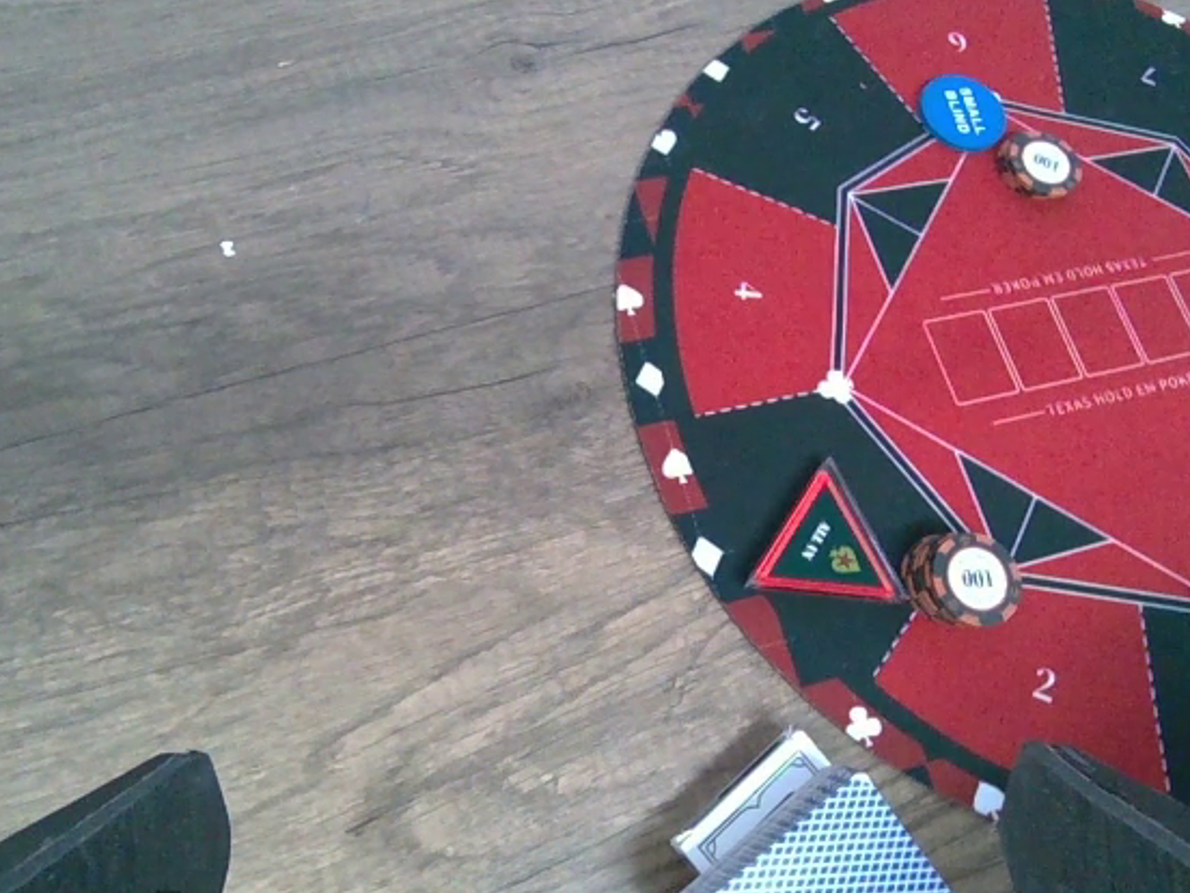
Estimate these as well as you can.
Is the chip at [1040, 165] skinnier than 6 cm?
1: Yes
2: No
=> 1
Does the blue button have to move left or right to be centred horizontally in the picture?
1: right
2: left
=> 2
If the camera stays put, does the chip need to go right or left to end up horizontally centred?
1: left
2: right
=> 1
